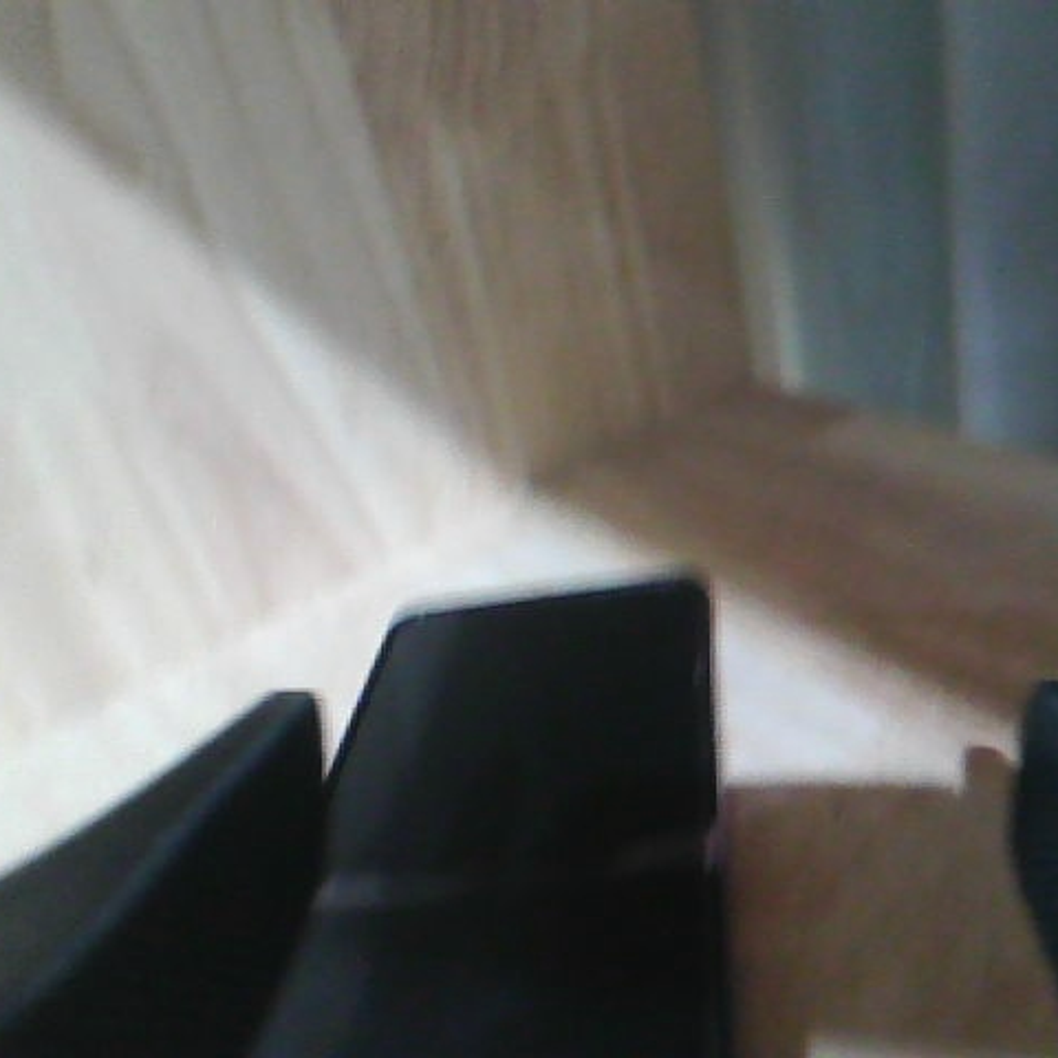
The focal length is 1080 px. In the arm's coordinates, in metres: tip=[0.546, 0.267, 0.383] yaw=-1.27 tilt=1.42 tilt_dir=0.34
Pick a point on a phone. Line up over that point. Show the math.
Phone: pixel (519, 816)
Spot straight below the gripper: (741, 1010)
Offset right in the picture ≈ -0.038 m
Offset up in the picture ≈ 0.049 m
Picture right, in the arm's axes = (cos(yaw), sin(yaw)) = (cos(-1.27), sin(-1.27)) = (0.296, -0.955)
Picture up, in the arm's axes = (-sin(yaw), cos(yaw)) = (0.955, 0.296)
Move = offset right * picture right + offset up * picture up = -0.038 * (0.296, -0.955) + 0.049 * (0.955, 0.296) = (0.036, 0.051) m
Target = tip + move = (0.546, 0.267) + (0.036, 0.051) = (0.582, 0.318) m
Distance to move = sqrt(0.036^2 + 0.051^2) = 0.062 m
Lined up before the move (within 0.02 m)? 0.062 >= 0.02, so no
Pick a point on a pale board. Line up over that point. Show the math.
Pale board: pixel (148, 505)
Spot straight below the gripper: (741, 1010)
Offset right in the picture ≈ -0.118 m
Offset up in the picture ≈ 0.115 m
Picture right, in the arm's axes = (cos(yaw), sin(yaw)) = (cos(-1.27), sin(-1.27)) = (0.296, -0.955)
Picture up, in the arm's axes = (-sin(yaw), cos(yaw)) = (0.955, 0.296)
Move = offset right * picture right + offset up * picture up = -0.118 * (0.296, -0.955) + 0.115 * (0.955, 0.296) = (0.075, 0.147) m
Target = tip + move = (0.546, 0.267) + (0.075, 0.147) = (0.621, 0.414) m
Distance to move = sqrt(0.075^2 + 0.147^2) = 0.165 m
Lined up before the move (within 0.02 m)? 0.165 >= 0.02, so no
